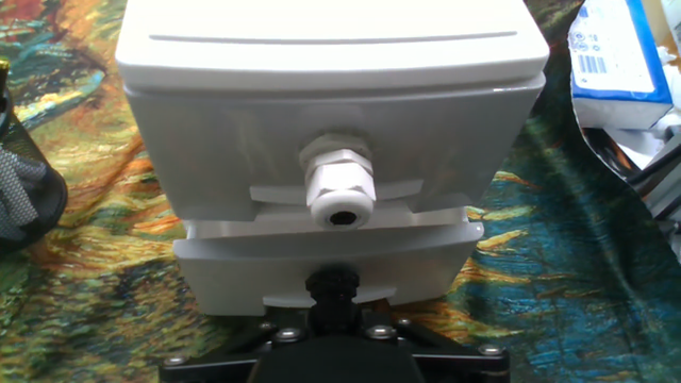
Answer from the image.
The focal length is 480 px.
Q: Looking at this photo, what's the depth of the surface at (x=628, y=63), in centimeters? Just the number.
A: 40.5
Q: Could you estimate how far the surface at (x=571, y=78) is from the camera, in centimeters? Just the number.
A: 39.5
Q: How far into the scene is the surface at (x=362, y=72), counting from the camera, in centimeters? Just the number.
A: 17.1
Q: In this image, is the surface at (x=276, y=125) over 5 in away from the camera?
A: yes
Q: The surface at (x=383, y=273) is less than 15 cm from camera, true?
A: no
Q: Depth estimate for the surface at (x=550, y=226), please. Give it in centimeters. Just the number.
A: 37.0
